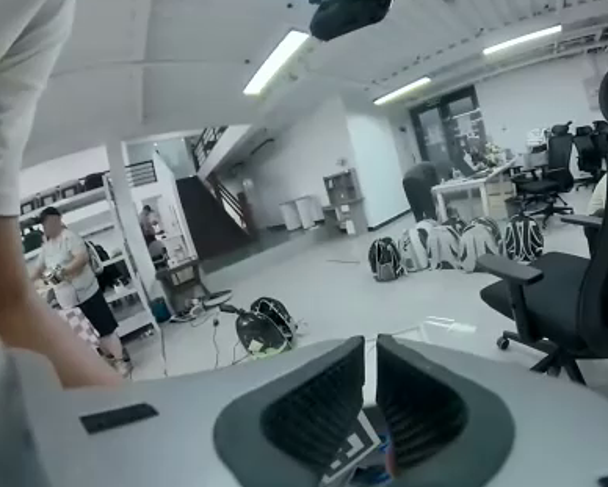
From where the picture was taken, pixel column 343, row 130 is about 3.9 metres away.
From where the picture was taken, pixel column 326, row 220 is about 4.8 metres away.
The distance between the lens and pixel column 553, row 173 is 1.6 metres.
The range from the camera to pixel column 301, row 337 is 1.8 metres.
